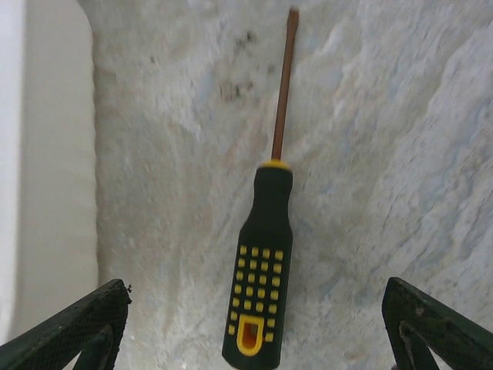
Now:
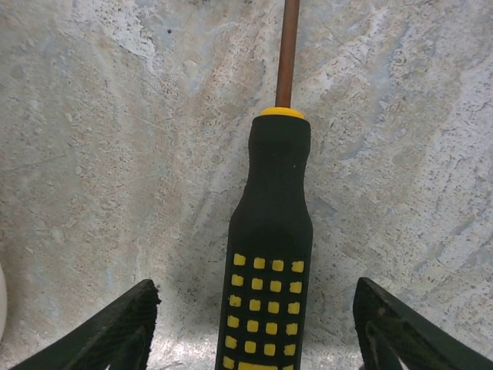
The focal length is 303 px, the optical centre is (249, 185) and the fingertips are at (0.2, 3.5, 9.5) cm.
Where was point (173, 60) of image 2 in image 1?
[211, 134]
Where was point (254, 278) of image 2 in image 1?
[251, 261]
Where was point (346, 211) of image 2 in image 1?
[320, 230]
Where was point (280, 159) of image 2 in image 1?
[271, 191]
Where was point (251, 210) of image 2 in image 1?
[252, 221]
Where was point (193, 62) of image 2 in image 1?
[224, 135]
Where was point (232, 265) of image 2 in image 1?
[239, 254]
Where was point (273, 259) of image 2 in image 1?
[263, 249]
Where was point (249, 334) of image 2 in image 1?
[247, 297]
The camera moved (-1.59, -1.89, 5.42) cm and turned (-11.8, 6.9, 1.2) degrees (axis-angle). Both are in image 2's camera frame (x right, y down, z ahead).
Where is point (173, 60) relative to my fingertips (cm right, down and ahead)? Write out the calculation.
In image 1: (211, 134)
Lens distortion: small
Without the rotation = (211, 134) rotated by (11.8, -6.9, -1.2) degrees = (168, 66)
Disparity in y = 66 - 60 = 6 px, too small to triangulate
Depth by eye ≈ 10.5 cm
Right of the camera = (x - centre x) × depth / focal length = (173 - 249) × 10.5 / 303 = -2.6 cm
Down from the camera = (y - centre y) × depth / focal length = (60 - 185) × 10.5 / 303 = -4.3 cm
Offset = (right, down, depth) - fingertips = (-2.6, -4.3, 10.5) - (0.2, 3.5, 9.5) = (-2.8, -7.8, 1.0) cm
Is that point where the fingertips would close? no
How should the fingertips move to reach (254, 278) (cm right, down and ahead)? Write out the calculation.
In image 1: (251, 261)
Lens distortion: small
Without the rotation = (251, 261) rotated by (11.8, -6.9, -1.2) degrees = (216, 198)
Disparity in y = 198 - 278 = -80 px
Pixels from centre = 198 - 185 = 13 px
Depth = (focal length × move down - pixels from centre × move ahead) / disparity = (303 × (-1.89) - 13 × 5.42) / (-80) = (-572.67 - 70.46) / (-80) = -643.13 / (-80) = 8.0 cm
Right of the camera = (x - centre x) × depth / focal length = (254 - 249) × 8.0 / 303 = 0.1 cm
Down from the camera = (y - centre y) × depth / focal length = (278 - 185) × 8.0 / 303 = 2.5 cm
Offset = (right, down, depth) - fingertips = (0.1, 2.5, 8.0) - (0.2, 3.5, 9.5) = (-0.1, -1.0, -1.5) cm
Is that point where the fingertips would close? maybe
